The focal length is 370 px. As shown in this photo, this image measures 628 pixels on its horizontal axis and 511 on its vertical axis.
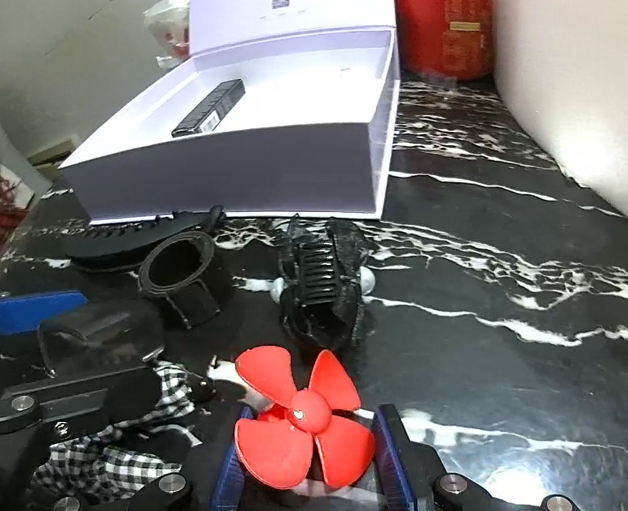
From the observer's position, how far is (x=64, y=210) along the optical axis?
29.3 centimetres

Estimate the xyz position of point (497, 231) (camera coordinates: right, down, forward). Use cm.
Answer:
(9.7, -1.6, 17.7)

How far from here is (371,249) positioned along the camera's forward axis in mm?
181

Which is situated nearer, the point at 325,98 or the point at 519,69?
the point at 519,69

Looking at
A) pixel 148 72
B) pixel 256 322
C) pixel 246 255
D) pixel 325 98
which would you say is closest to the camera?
pixel 256 322

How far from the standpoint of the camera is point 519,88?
242 millimetres

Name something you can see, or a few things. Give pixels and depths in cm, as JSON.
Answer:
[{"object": "counter", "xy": [529, 279], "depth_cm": 15.3}]

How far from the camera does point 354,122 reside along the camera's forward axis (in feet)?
0.515

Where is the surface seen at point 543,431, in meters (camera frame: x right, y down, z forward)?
(0.087, 0.062, 0.105)

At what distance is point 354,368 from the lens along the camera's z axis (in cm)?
13.9

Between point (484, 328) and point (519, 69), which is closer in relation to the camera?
point (484, 328)

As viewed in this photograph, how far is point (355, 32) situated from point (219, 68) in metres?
0.152

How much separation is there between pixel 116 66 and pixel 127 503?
827 millimetres

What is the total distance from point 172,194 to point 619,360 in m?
0.259

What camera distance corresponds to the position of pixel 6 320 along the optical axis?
0.126m

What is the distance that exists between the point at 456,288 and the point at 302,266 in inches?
2.78

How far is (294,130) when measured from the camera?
167 millimetres

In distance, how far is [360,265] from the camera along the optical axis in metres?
0.158
